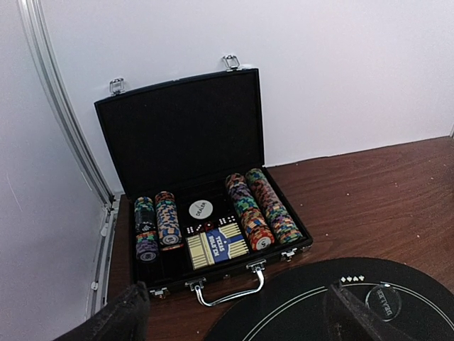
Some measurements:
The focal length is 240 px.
Query: aim check on the black hinged case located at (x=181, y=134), tolerance 4 centimeters
1) Yes
2) No
Result: 2)
